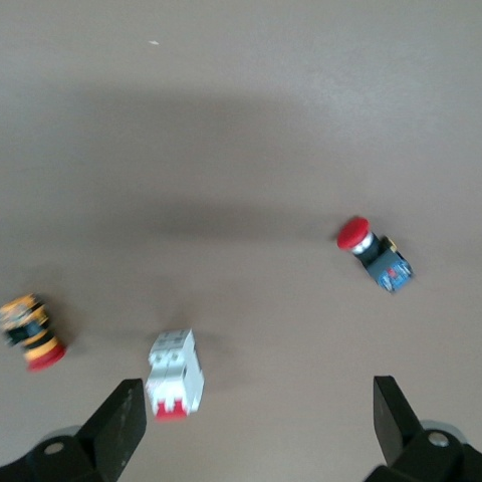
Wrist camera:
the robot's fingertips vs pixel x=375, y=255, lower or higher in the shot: lower
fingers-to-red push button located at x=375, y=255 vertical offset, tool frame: 2 centimeters up
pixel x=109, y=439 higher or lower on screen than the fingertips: lower
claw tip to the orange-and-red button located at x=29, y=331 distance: 35 centimeters
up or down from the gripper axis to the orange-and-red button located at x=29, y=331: down
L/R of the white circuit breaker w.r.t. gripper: left
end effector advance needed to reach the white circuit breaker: 21 centimeters
